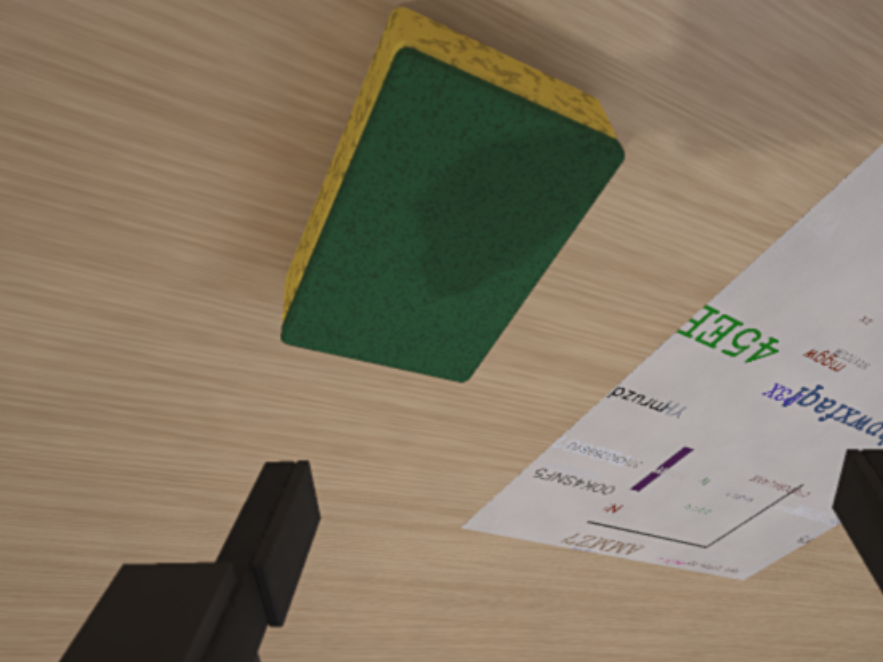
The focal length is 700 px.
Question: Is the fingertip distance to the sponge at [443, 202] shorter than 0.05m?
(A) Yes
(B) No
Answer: B

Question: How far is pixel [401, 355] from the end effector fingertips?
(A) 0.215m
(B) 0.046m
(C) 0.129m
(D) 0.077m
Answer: D

